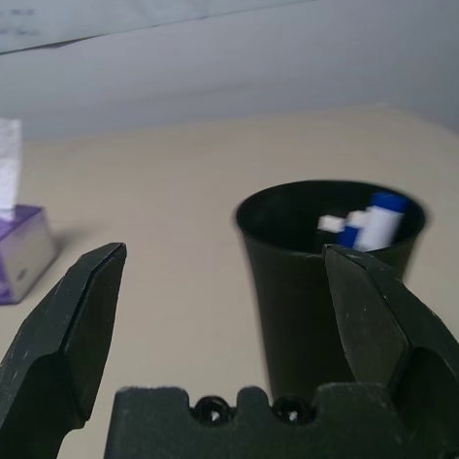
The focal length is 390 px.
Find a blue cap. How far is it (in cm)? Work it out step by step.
Location: (388, 201)
Edges: (373, 197), (405, 205)
Size in pixels = sqrt((405 - 373)^2 + (205 - 197)^2) = 33 px
Actual size ≈ 1.5 cm
Depth = focal length * actual size / size in pixels = 390 * 1.5 / 33 = 17.7 cm
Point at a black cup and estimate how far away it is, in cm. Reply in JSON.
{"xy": [278, 218], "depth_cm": 21.3}
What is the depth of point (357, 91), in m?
1.329
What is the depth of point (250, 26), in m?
1.256
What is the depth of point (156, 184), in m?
0.619
